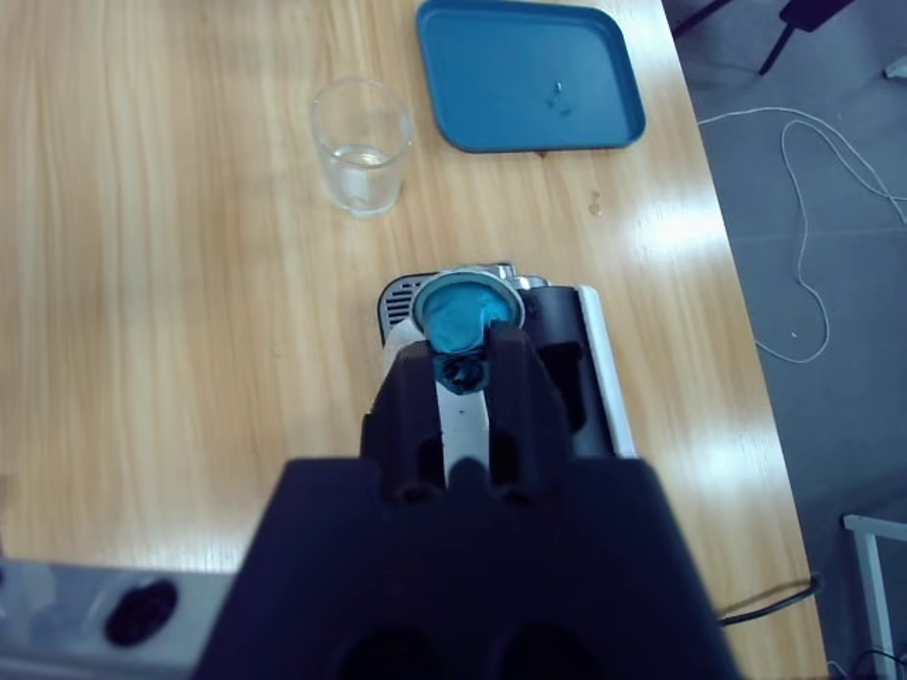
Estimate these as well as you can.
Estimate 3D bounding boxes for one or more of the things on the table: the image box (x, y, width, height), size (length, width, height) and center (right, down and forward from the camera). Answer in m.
1. clear glass cup: [310, 78, 104, 139], [0.104, 0.072, 0.080], [-0.075, -0.164, 0.356] m

